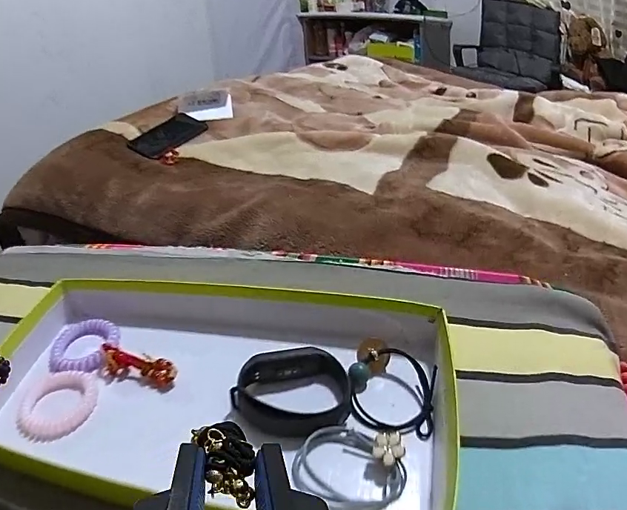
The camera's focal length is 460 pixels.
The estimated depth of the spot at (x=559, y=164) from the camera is 0.794 m.
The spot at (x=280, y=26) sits 2.274 m from the camera.
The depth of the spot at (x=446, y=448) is 0.203 m.
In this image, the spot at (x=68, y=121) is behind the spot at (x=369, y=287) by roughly 1.100 m.
